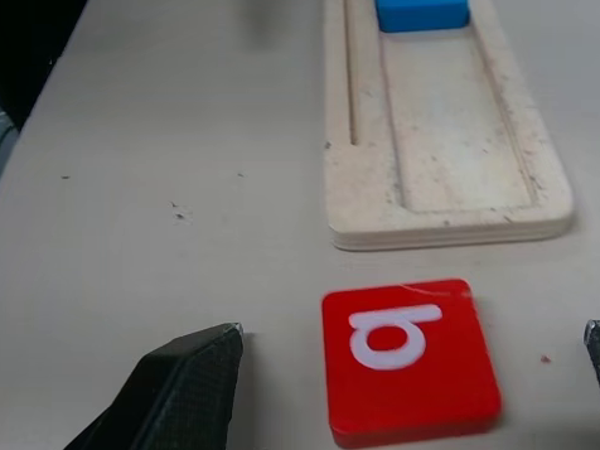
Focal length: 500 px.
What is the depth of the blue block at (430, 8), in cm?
17.0
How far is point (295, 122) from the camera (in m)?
0.15
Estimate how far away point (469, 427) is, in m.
0.09
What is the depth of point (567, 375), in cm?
9.7
